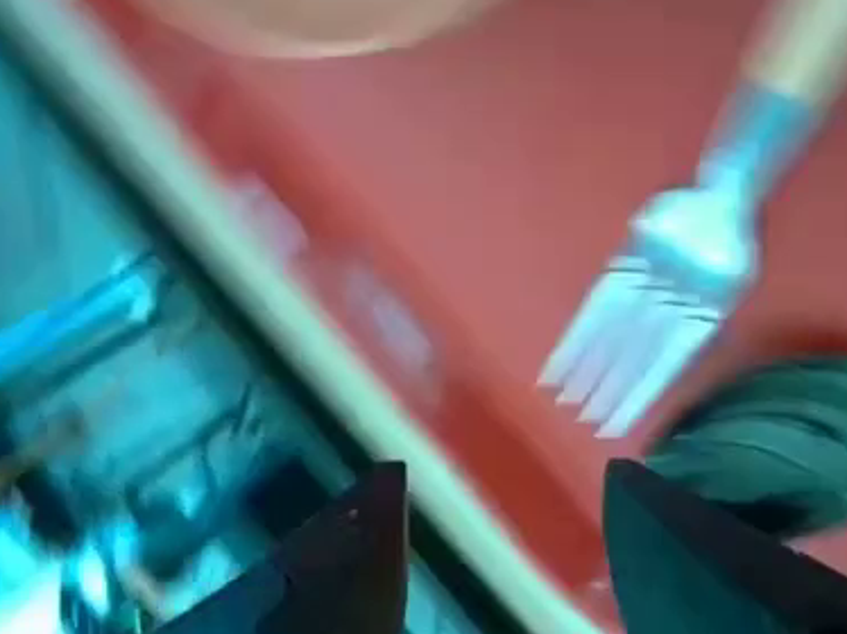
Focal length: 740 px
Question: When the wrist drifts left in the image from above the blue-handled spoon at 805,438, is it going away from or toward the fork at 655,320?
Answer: Toward

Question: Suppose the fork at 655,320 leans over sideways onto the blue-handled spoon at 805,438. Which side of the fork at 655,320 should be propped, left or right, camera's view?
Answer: Right

